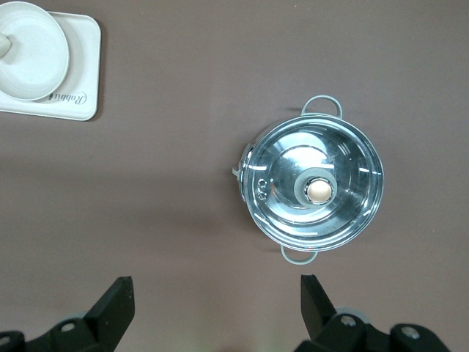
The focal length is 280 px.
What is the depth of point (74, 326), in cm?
10.4
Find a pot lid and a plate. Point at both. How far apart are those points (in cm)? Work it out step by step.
Pot lid: pixel (311, 180), depth ~ 44.3 cm
Plate: pixel (34, 65), depth ~ 62.0 cm
Offset in the image plane ~ 61.6 cm
Depth offset = 62.0 - 44.3 = 17.7 cm
Total distance = sqrt(offset in the image plane**2 + depth offset**2) = sqrt(61.6**2 + 17.7**2) = 64.1 cm
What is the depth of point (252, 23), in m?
0.587
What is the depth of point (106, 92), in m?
0.623
